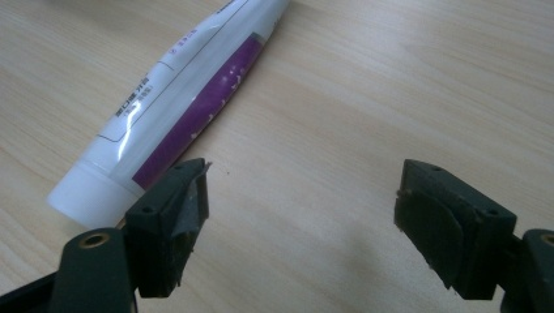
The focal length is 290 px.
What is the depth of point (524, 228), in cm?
12.8
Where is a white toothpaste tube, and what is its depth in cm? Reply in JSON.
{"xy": [186, 89], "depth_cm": 13.7}
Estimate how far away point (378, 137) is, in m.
0.15
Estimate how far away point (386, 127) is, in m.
0.15
